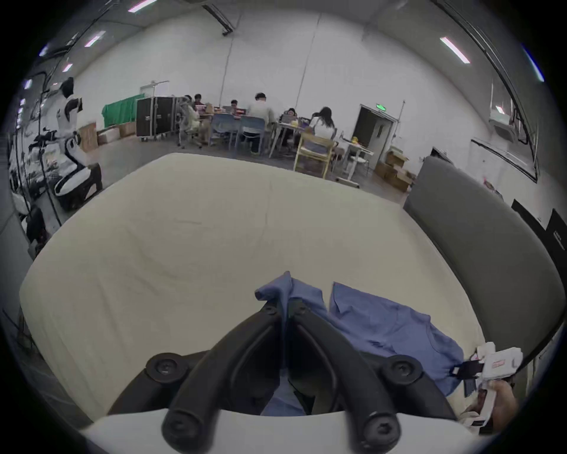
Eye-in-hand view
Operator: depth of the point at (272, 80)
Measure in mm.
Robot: 3936
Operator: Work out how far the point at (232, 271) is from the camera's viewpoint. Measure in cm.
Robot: 41.2
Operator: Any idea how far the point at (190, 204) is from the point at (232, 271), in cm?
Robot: 36.2
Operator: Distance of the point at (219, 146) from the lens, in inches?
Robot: 133.6
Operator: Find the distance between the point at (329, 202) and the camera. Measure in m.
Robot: 0.881
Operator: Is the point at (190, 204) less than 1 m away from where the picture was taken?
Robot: yes
